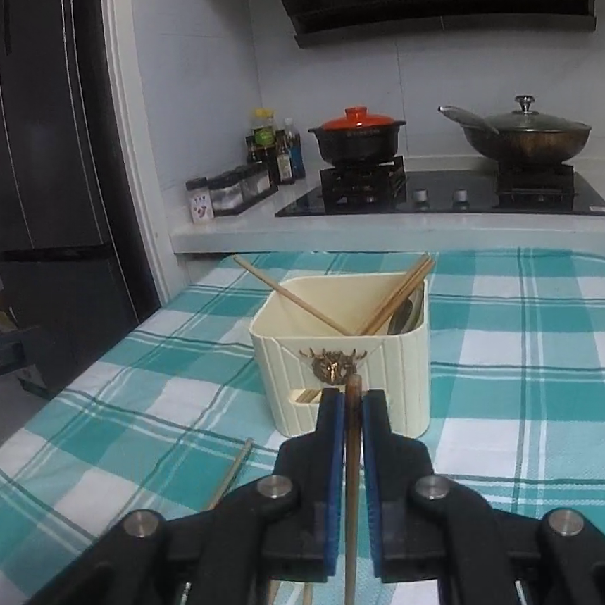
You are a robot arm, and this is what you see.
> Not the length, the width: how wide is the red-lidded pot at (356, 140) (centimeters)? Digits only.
19.8
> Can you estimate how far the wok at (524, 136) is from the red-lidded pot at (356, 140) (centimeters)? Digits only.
39.0
